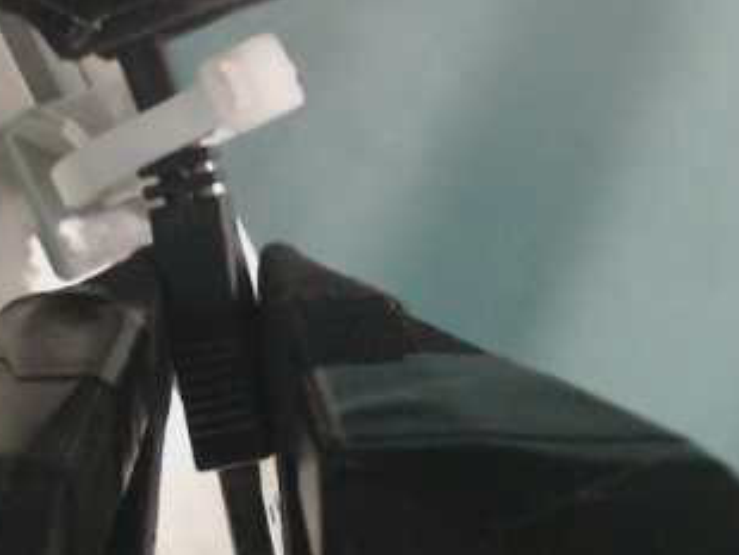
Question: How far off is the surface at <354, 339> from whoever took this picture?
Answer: It's about 11.3 centimetres away.

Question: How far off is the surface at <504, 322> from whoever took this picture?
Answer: It's about 23.7 centimetres away.

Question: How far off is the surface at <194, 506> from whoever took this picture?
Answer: It's about 18.3 centimetres away.

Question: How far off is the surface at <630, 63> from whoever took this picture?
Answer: It's about 26.2 centimetres away.

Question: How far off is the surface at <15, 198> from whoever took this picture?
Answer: It's about 17.0 centimetres away.

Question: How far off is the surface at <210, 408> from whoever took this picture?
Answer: It's about 15.6 centimetres away.

